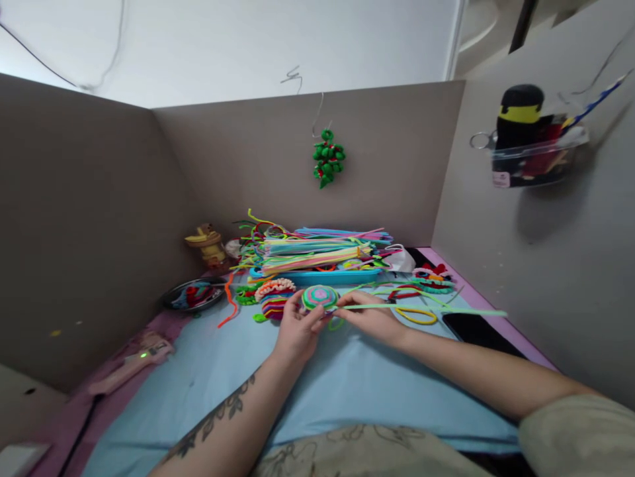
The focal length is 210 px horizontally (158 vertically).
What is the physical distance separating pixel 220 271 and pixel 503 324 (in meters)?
0.755

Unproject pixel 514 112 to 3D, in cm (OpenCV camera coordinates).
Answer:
(22.1, -18.8, 21.8)

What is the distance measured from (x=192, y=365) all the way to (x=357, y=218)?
70.8cm

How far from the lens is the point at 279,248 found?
570 mm

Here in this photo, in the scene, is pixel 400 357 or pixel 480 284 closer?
pixel 400 357

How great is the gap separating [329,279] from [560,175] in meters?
0.481

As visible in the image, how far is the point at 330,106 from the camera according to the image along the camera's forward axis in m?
0.535

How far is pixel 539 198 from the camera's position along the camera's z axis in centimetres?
30.2

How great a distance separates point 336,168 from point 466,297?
0.530m

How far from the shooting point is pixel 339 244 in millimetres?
613

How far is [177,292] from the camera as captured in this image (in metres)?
0.558

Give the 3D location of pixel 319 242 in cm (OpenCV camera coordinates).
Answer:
(0.8, 1.4, 60.5)

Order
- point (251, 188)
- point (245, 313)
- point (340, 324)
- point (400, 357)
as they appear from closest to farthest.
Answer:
point (400, 357), point (340, 324), point (245, 313), point (251, 188)

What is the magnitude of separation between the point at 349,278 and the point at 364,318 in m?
0.224

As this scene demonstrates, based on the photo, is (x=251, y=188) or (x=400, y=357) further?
(x=251, y=188)

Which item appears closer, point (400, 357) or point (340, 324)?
point (400, 357)

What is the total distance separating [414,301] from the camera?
48.4 cm

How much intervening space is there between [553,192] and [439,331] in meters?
0.368

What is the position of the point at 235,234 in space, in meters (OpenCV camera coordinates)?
(-0.311, -0.019, 0.816)

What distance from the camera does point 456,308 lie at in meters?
0.449

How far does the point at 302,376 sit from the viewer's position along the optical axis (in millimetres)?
341

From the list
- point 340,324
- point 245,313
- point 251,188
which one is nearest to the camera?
point 340,324

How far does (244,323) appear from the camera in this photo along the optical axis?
47.4 centimetres
